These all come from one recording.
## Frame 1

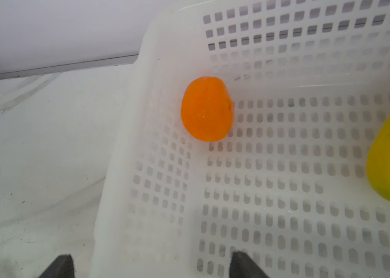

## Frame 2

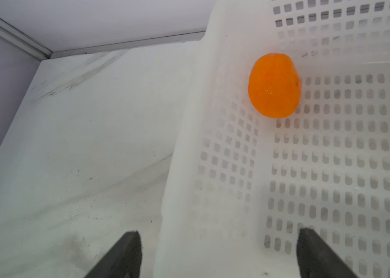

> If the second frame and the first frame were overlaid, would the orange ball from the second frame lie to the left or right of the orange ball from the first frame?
Right
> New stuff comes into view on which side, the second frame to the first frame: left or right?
Right
